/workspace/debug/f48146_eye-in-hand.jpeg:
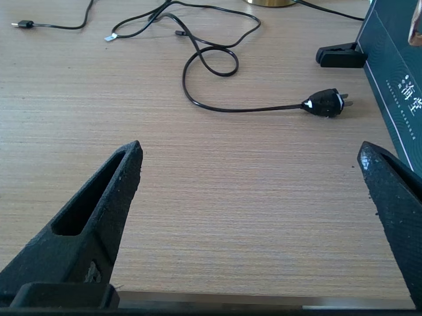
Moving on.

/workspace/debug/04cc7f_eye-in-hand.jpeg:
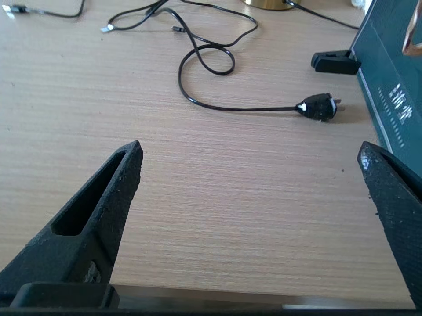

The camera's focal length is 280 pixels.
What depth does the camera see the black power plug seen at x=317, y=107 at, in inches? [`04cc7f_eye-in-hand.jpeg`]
12.7 in

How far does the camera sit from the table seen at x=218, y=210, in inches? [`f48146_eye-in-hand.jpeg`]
10.6 in

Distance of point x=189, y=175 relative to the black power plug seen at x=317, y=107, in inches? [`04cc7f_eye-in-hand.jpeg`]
6.6 in

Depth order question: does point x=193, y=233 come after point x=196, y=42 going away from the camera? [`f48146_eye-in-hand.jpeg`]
no

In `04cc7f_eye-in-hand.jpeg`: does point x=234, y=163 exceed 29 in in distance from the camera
no

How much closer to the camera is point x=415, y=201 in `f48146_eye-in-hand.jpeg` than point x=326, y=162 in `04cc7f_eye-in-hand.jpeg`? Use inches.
8.9 in

